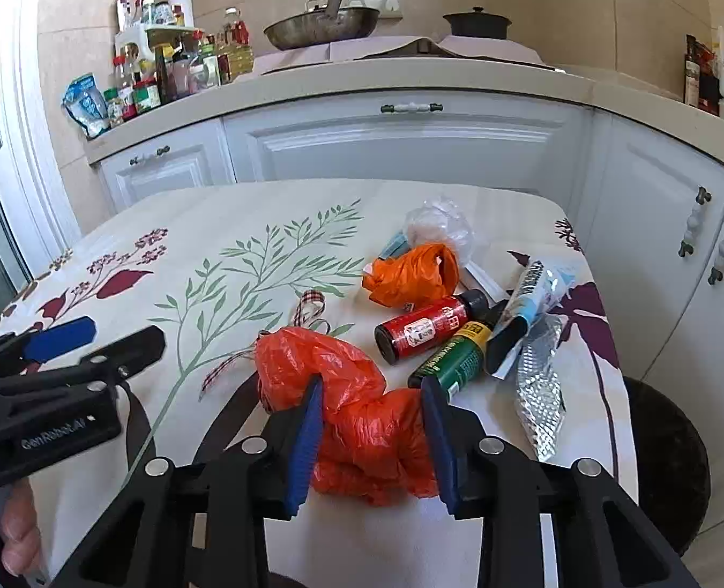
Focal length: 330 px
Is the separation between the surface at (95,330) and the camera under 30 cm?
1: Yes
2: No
1: Yes
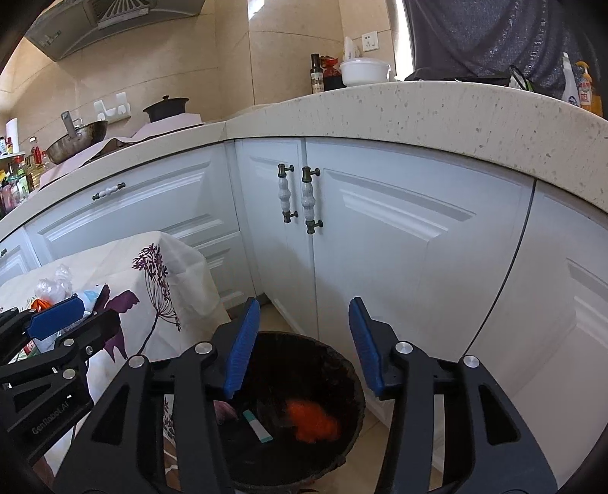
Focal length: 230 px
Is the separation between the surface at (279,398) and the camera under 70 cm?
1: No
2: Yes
2: Yes
